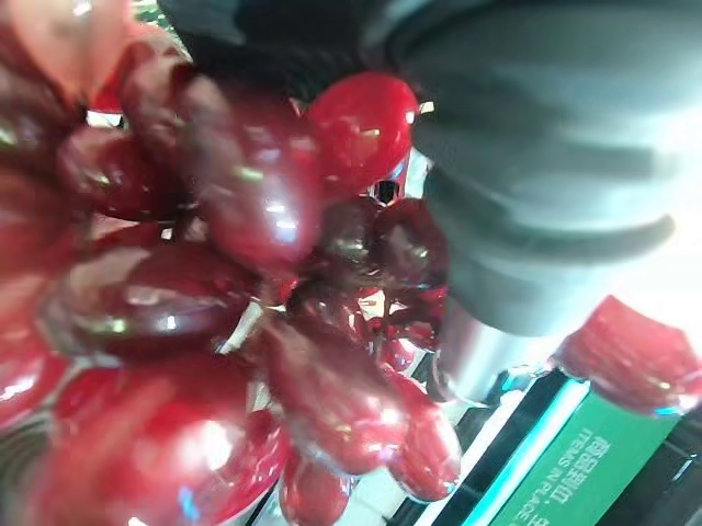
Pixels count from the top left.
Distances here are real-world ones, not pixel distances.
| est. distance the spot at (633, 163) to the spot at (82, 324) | 3.9 inches |
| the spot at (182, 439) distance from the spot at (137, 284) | 1.3 inches |
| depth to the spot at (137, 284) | 2.8 inches |
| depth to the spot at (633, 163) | 1.7 inches |
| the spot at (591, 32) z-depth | 1.4 inches |
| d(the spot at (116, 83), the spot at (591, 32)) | 3.7 inches |
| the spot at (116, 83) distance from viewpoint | 3.1 inches |
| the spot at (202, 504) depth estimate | 2.4 inches |
